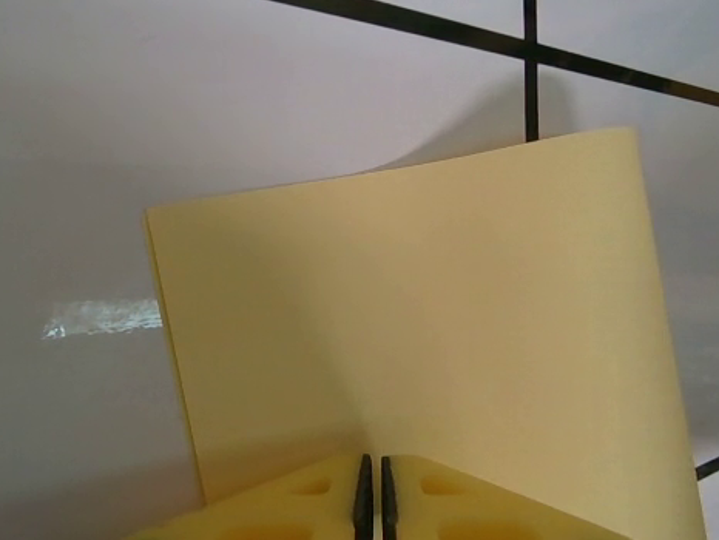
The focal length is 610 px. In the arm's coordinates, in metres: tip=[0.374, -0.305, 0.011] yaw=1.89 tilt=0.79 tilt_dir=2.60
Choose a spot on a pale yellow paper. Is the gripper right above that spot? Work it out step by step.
Pale yellow paper: at (460, 310)
Spot straight below the gripper: (362, 475)
Offset right in the image ≈ 0.020 m
Offset up in the image ≈ 0.025 m
Image right, in the arm's axes = (cos(yaw), sin(yaw)) = (cos(1.89), sin(1.89)) = (-0.314, 0.949)
Image up, in the arm's axes = (-sin(yaw), cos(yaw)) = (-0.949, -0.314)
Move = offset right × image right + offset up × image up = 0.020 × (-0.314, 0.949) + 0.025 × (-0.949, -0.314) = (-0.030, 0.011) m
New position = tip + move = (0.374, -0.305) + (-0.030, 0.011) = (0.344, -0.294) m
Distance to move = √((-0.030)² + 0.011²) = 0.032 m
Lined up (within 0.02 m)? 0.032 ≥ 0.02, so no
